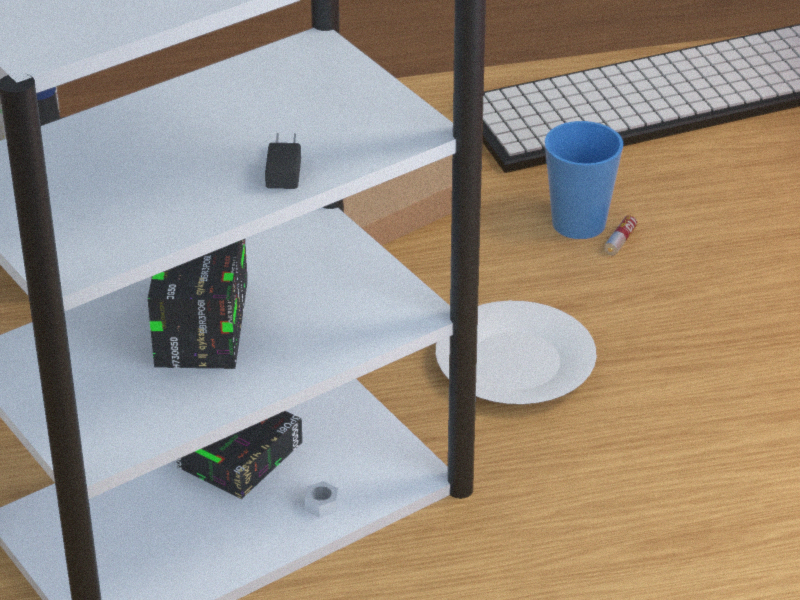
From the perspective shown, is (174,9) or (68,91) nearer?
(174,9)

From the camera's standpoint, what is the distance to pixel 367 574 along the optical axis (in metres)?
1.716

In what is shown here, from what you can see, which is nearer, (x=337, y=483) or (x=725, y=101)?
(x=337, y=483)

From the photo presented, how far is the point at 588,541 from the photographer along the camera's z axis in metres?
1.745

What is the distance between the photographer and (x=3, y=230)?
147.9cm

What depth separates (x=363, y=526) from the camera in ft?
5.714

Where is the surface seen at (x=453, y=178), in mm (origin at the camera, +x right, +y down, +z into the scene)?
(40, -90, 1588)

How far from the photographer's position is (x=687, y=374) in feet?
6.257

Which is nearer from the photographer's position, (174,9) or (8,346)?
(174,9)

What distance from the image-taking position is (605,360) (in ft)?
6.307

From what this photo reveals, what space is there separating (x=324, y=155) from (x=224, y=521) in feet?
1.173

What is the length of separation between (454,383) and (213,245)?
1.003ft

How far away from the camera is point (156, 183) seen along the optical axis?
59.93 inches

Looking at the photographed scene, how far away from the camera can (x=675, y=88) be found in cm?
224.1

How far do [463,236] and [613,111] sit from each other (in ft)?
2.076

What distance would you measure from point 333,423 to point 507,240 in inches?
12.56

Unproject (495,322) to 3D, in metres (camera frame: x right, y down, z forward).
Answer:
(0.087, 0.020, 1.950)

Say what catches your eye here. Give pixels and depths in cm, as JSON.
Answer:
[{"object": "keyboard", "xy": [648, 95], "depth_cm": 222.8}, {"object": "battery", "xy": [620, 235], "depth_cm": 204.5}]
